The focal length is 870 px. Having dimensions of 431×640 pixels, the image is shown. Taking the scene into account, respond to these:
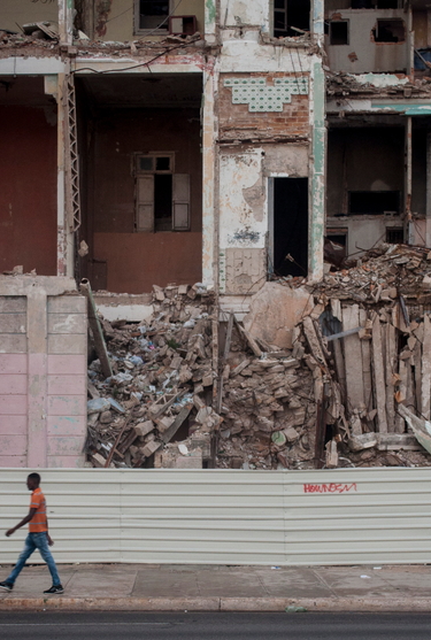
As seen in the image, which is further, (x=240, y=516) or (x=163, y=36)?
(x=163, y=36)

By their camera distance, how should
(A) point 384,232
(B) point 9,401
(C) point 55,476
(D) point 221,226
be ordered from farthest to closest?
1. (A) point 384,232
2. (D) point 221,226
3. (B) point 9,401
4. (C) point 55,476

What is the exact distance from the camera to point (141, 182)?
24.6 metres

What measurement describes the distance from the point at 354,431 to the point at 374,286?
11.1 ft

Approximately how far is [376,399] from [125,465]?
571cm

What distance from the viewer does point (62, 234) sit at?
21.0 metres

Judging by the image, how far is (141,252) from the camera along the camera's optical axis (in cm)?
2433

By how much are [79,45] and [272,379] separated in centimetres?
954

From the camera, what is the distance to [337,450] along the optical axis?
703 inches

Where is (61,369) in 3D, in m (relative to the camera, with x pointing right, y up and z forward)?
(-3.03, -0.97, 16.98)

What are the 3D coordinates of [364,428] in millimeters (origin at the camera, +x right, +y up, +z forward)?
(3206, -2320, 18592)

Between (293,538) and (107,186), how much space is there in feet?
47.9

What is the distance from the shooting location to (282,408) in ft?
59.5

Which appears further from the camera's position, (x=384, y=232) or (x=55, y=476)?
(x=384, y=232)

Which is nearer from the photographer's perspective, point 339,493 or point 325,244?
point 339,493

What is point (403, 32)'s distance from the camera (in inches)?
991

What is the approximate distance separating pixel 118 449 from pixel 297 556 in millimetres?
5278

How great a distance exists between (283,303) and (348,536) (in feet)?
28.3

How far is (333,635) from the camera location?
353 inches

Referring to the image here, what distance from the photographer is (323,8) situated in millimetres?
22768

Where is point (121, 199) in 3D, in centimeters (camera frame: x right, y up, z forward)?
(-267, 342, 2460)

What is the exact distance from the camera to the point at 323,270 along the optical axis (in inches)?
828

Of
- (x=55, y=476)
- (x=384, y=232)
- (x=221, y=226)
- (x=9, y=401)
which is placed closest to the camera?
(x=55, y=476)
